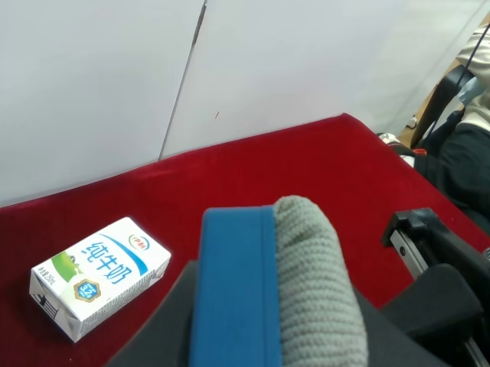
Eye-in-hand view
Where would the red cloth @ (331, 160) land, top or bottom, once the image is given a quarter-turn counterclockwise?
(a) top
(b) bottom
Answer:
a
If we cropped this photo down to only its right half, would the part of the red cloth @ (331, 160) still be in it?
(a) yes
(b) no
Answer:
a
